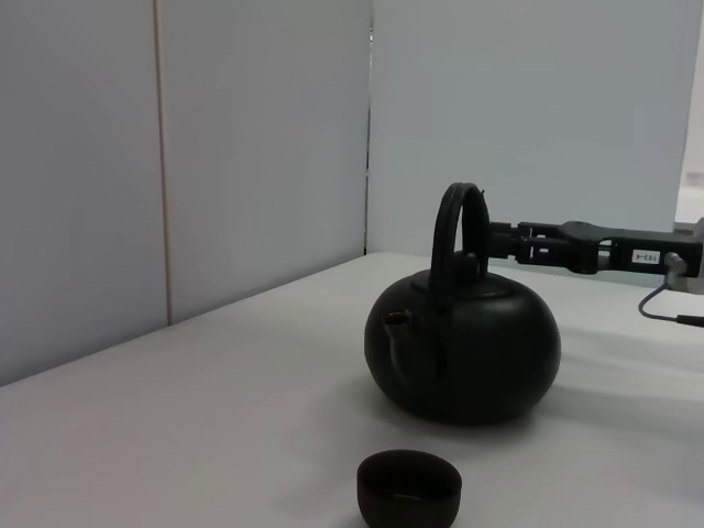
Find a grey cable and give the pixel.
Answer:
[647,314]

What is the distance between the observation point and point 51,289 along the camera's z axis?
52.1cm

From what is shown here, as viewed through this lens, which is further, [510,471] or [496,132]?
[496,132]

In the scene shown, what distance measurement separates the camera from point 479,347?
1.348 ft

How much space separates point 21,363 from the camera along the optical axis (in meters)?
0.51

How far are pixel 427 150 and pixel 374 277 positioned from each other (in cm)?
20.4

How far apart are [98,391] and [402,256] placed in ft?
1.76

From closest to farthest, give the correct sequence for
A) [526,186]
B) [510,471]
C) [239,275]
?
[510,471], [239,275], [526,186]

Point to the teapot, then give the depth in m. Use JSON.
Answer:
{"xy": [466, 348], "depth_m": 0.410}

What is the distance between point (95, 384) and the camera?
1.644ft

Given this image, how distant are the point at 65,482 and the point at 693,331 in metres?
0.56

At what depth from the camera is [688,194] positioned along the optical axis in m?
2.17

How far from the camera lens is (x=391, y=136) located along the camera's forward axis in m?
0.93

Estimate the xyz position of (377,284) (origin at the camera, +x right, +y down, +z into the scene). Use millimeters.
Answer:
(40, 21, 798)

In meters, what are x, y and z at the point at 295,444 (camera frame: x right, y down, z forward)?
(-0.030, 0.110, 0.415)

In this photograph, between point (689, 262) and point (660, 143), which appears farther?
point (660, 143)

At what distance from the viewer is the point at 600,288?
2.608 feet

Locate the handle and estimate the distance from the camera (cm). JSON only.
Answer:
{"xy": [455, 220], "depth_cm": 42.3}

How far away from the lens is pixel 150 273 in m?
0.61

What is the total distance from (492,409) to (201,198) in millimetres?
364

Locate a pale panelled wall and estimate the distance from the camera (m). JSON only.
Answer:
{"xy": [220, 166], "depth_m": 0.673}
